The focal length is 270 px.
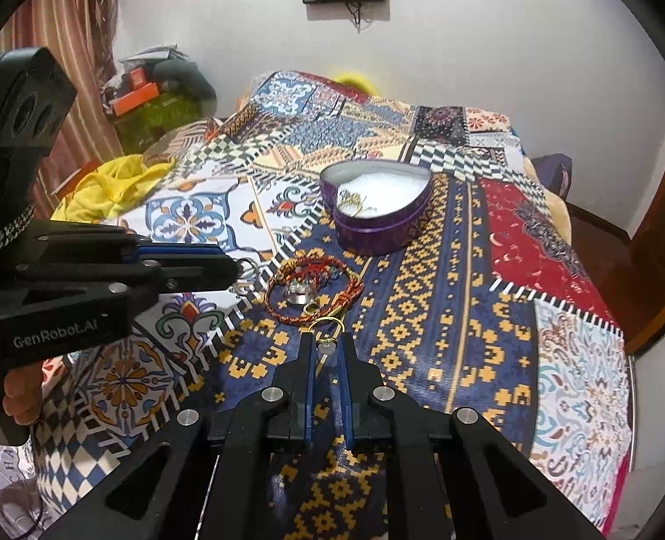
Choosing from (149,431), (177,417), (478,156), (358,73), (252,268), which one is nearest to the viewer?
(177,417)

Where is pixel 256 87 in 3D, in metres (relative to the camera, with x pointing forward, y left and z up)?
(0.566, 0.191, 0.476)

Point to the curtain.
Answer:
(91, 81)

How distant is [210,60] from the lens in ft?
3.860

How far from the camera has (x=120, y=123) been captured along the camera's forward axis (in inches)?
43.48

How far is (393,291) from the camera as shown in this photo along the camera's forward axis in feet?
0.552

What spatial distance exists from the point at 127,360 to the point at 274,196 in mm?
202

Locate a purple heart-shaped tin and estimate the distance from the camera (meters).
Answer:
(383, 238), 0.186 meters

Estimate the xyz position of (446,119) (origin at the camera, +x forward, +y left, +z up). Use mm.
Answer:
(576, -297, 390)

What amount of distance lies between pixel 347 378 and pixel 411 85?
56.78 inches

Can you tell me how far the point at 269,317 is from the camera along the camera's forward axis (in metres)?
0.164

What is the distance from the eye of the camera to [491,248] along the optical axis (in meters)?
0.187

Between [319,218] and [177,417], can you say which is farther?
[319,218]

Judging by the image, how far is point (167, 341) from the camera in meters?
0.146

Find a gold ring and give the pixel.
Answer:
(326, 327)

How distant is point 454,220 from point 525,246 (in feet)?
0.225

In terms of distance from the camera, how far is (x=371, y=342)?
0.481 feet

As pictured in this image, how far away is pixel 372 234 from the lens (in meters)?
0.184

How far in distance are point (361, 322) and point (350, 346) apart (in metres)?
0.047

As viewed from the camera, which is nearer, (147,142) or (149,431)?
(149,431)
